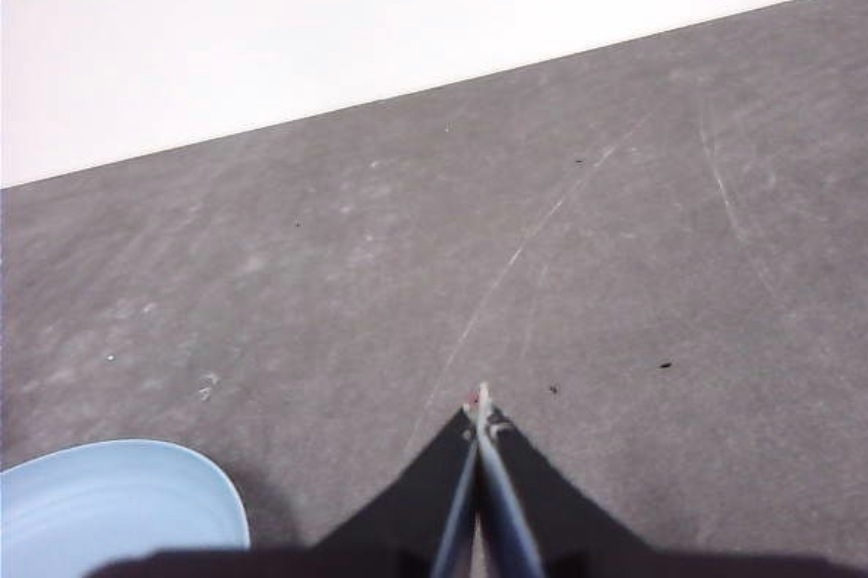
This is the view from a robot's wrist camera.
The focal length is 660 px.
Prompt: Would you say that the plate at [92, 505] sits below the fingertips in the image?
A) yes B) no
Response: A

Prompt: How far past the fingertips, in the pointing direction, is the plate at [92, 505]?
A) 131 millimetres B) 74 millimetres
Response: A

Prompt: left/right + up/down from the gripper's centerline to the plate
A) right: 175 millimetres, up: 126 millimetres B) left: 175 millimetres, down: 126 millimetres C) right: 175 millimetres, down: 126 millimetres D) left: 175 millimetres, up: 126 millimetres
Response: B

